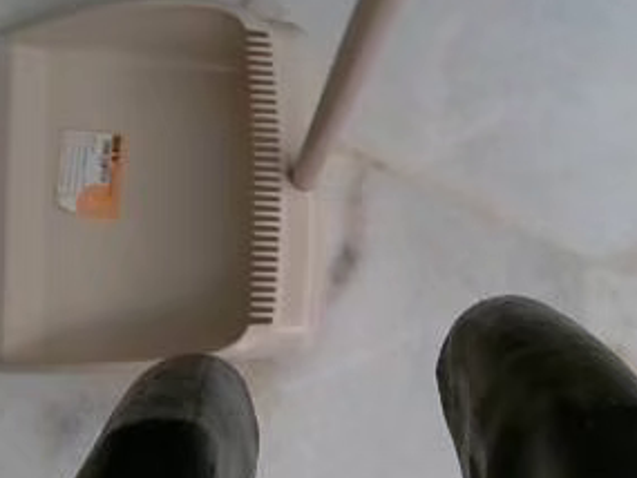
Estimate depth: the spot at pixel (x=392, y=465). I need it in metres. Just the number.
0.670
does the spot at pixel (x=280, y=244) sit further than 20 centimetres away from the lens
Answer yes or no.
Yes.
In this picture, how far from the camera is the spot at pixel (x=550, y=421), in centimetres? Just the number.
7.6
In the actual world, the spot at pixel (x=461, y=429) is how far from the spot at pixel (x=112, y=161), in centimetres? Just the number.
58.8
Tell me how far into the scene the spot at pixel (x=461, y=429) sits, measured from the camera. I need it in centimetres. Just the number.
9.6
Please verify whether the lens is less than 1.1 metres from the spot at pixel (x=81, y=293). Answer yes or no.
Yes.
